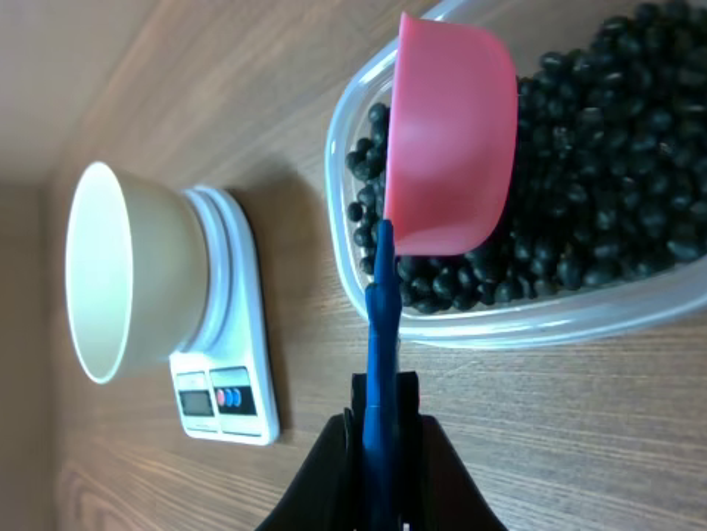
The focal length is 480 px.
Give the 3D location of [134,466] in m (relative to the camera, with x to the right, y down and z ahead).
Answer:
(-0.278, 0.257, 0.626)

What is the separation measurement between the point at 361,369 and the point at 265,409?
0.325 ft

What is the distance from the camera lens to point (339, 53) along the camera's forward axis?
1.056ft

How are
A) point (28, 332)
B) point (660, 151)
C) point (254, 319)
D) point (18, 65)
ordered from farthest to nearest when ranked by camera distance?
point (28, 332), point (18, 65), point (254, 319), point (660, 151)

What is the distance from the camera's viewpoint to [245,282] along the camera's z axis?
37.6 cm

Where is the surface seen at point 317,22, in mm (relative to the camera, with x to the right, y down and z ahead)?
(-25, -172, 339)

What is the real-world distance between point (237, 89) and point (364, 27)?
0.526ft

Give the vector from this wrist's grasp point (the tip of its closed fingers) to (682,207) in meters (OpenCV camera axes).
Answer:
(0.096, -0.053, 0.046)

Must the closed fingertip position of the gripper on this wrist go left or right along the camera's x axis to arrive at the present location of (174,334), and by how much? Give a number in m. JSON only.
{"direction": "left", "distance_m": 0.137}

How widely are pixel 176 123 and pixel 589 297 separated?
49.0cm

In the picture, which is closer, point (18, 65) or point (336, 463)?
point (336, 463)

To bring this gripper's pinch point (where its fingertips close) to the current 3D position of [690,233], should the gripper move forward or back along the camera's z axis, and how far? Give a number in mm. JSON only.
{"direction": "forward", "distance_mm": 44}

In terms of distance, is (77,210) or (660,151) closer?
(660,151)

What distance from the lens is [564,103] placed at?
0.554ft

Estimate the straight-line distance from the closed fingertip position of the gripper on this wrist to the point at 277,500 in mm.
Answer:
332

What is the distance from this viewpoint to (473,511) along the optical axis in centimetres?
5.9

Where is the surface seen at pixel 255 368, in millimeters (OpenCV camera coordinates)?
(-73, 77, 365)

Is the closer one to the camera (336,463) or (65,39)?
(336,463)

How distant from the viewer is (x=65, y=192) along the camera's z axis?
881mm

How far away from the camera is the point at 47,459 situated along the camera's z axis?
99.0cm

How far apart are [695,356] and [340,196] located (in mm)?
154

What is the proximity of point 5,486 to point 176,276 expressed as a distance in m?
0.904

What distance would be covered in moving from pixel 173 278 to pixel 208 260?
39 mm

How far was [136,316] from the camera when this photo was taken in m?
0.324

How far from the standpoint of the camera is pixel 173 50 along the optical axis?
0.528 m

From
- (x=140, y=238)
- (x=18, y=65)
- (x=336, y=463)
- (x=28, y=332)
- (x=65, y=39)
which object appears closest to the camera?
(x=336, y=463)

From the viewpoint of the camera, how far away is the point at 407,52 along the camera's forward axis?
0.132 metres
